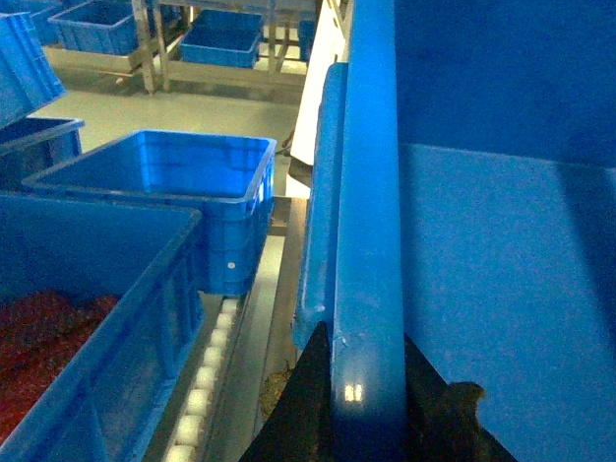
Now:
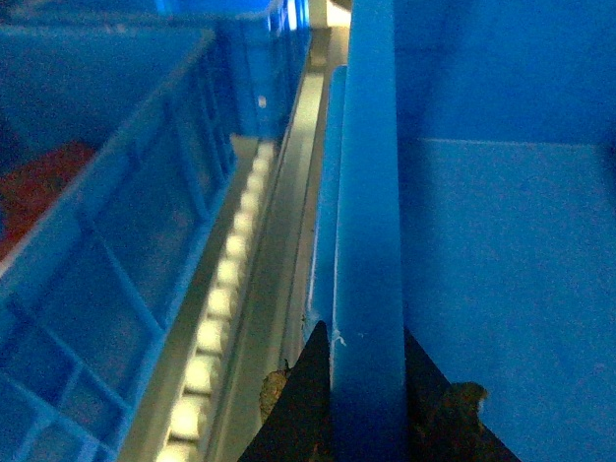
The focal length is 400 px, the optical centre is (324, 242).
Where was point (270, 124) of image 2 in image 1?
[236, 284]
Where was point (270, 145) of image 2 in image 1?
[234, 301]
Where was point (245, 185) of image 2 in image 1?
[209, 339]
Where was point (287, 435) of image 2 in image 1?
on the gripper
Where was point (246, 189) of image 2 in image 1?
[210, 343]
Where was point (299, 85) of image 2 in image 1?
[262, 244]
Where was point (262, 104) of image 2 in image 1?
[231, 268]
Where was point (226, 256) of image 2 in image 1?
[187, 412]
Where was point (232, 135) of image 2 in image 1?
[201, 293]
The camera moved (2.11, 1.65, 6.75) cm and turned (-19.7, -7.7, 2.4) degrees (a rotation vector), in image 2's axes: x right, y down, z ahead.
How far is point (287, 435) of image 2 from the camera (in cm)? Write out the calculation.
In image 1: it moves with the camera, so can't triangulate
Estimated depth ≈ 6.6 cm
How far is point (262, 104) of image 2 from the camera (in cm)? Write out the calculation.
In image 1: (231, 268)
Lens distortion: small
Without the rotation = (231, 268) rotated by (19.7, 7.7, -2.4) degrees = (283, 131)
Shift in y = 131 − 104 = 27 px
Pixels from centre = 131 − 242 = -111 px
Depth = (focal length × move down − pixels from centre × move ahead) / shift = (400 × 1.65 − (-111) × 6.75) / 27 = (660 − (-749.25)) / 27 = 1409.25 / 27 = 52.2 cm
